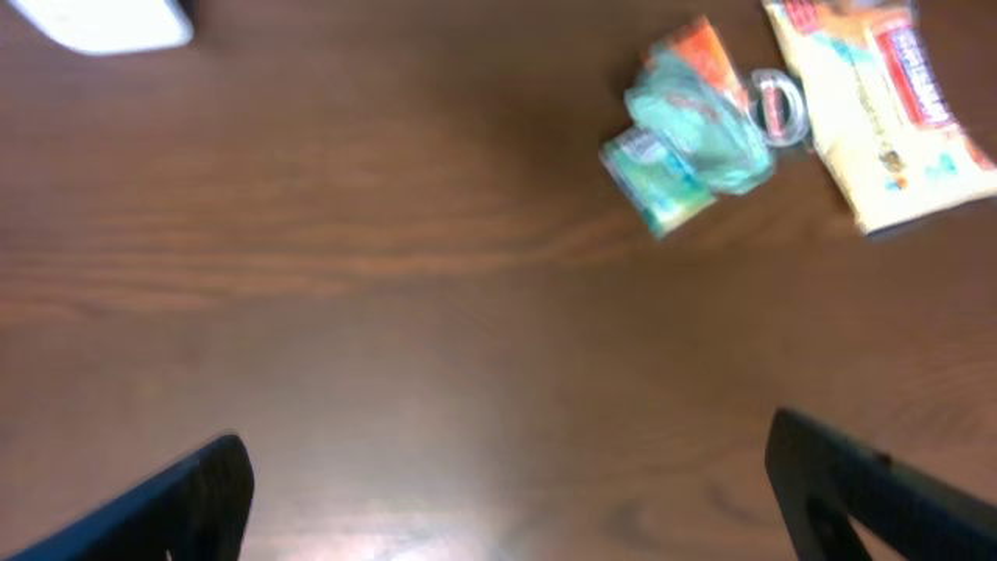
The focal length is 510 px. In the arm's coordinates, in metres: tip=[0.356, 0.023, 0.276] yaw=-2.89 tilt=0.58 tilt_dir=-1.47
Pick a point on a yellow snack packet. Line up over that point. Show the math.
Yellow snack packet: pixel (905, 161)
Going straight down, the gripper lands at: (458, 381)
Offset right in the picture ≈ 0.327 m
Offset up in the picture ≈ 0.162 m
Picture right, in the arm's axes = (cos(yaw), sin(yaw)) = (cos(-2.89), sin(-2.89)) = (-0.969, -0.249)
Picture up, in the arm's axes = (-sin(yaw), cos(yaw)) = (0.249, -0.969)
Move = offset right × picture right + offset up × picture up = 0.327 × (-0.969, -0.249) + 0.162 × (0.249, -0.969) = (-0.277, -0.238) m
Target = tip + move = (0.356, 0.023) + (-0.277, -0.238) = (0.079, -0.215) m
Length of the move = √((-0.277)² + (-0.238)²) = 0.365 m
Lined up already (within 0.02 m)? 0.365 ≥ 0.02, so no
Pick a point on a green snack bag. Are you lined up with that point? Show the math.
Green snack bag: pixel (670, 197)
Going straight down, the gripper lands at: (458, 381)
Offset right in the picture ≈ 0.159 m
Offset up in the picture ≈ 0.139 m
Picture right, in the arm's axes = (cos(yaw), sin(yaw)) = (cos(-2.89), sin(-2.89)) = (-0.969, -0.249)
Picture up, in the arm's axes = (-sin(yaw), cos(yaw)) = (0.249, -0.969)
Move = offset right × picture right + offset up × picture up = 0.159 × (-0.969, -0.249) + 0.139 × (0.249, -0.969) = (-0.119, -0.174) m
Target = tip + move = (0.356, 0.023) + (-0.119, -0.174) = (0.237, -0.151) m
Length of the move = √((-0.119)² + (-0.174)²) = 0.211 m
Lined up (within 0.02 m)? 0.211 ≥ 0.02, so no
